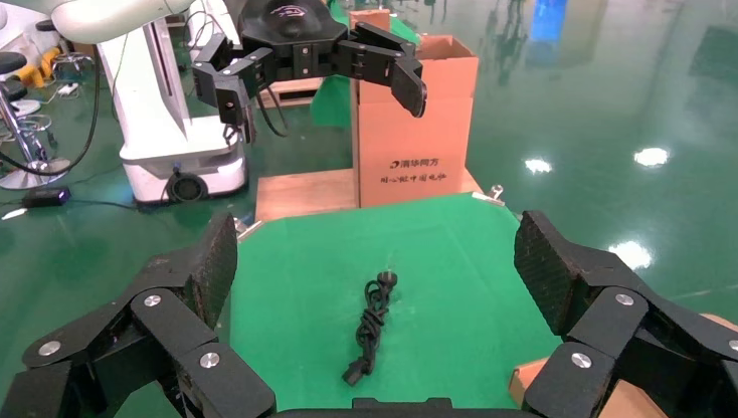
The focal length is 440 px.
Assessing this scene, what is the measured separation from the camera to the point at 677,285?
133.5 centimetres

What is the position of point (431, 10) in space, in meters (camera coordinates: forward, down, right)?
(4.122, -1.871, 0.588)

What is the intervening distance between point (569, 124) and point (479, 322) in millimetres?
1820

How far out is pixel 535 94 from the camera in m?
2.51

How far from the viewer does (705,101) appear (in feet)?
7.84

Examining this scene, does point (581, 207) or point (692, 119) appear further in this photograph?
point (692, 119)

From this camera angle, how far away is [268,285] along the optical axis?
76.8cm

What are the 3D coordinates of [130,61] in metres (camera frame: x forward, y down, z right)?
(1.748, -0.607, -0.984)

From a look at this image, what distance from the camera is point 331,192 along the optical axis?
75.59 inches

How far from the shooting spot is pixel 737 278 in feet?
4.42

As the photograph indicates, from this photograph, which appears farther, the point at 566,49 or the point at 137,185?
the point at 566,49

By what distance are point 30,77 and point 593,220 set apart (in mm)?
3753

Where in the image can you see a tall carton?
[415, 124]

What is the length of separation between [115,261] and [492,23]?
342.9cm

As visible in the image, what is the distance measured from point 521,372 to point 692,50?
3.49 meters

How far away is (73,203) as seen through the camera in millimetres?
1979

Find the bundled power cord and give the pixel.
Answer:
(371, 324)

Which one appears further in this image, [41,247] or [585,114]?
[585,114]

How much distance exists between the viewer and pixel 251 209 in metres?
1.92
